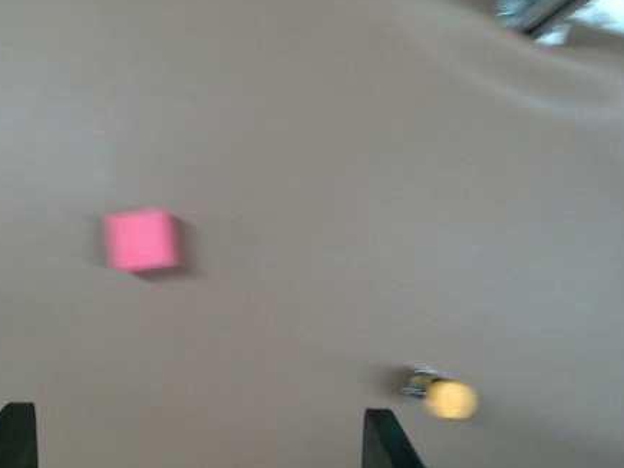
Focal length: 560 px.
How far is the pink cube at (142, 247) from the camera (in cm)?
60.8
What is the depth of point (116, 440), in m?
0.642
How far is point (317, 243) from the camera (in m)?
0.649
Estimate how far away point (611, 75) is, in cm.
65.1
